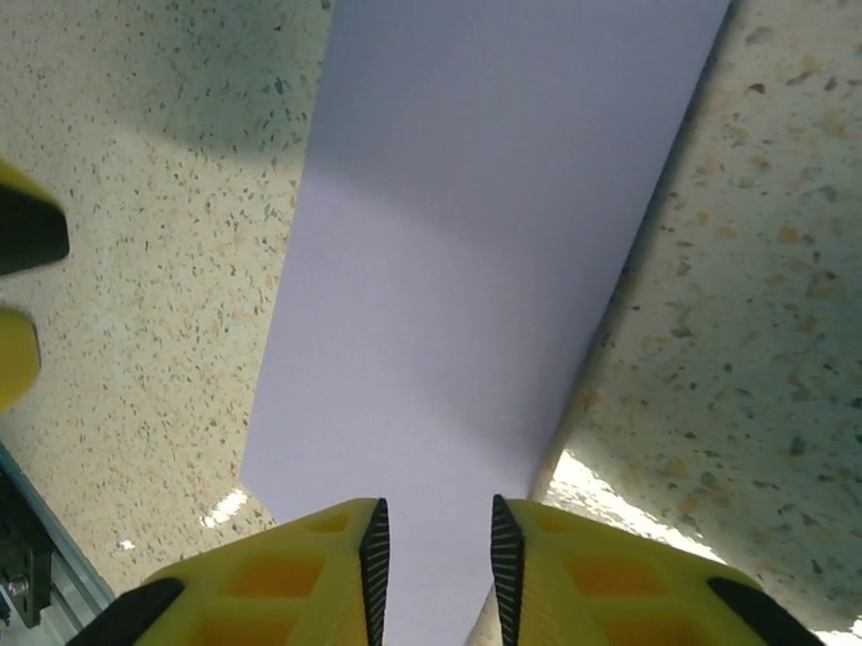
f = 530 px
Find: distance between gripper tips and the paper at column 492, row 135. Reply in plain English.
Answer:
The straight-line distance between the gripper tips and the paper at column 492, row 135 is 3.2 inches.
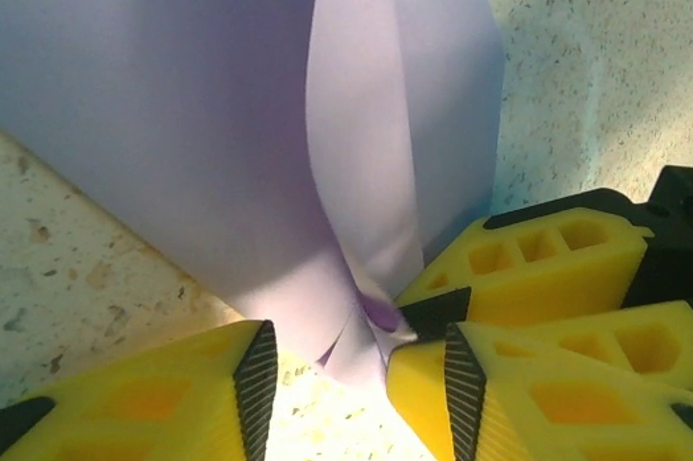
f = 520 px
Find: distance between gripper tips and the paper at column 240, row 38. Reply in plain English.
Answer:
The straight-line distance between the gripper tips and the paper at column 240, row 38 is 2.3 inches.
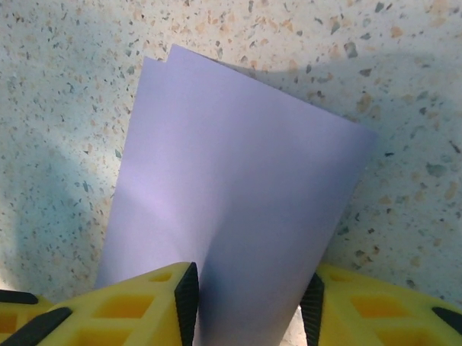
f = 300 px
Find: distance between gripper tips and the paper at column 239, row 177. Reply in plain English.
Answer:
The straight-line distance between the gripper tips and the paper at column 239, row 177 is 1.2 inches.
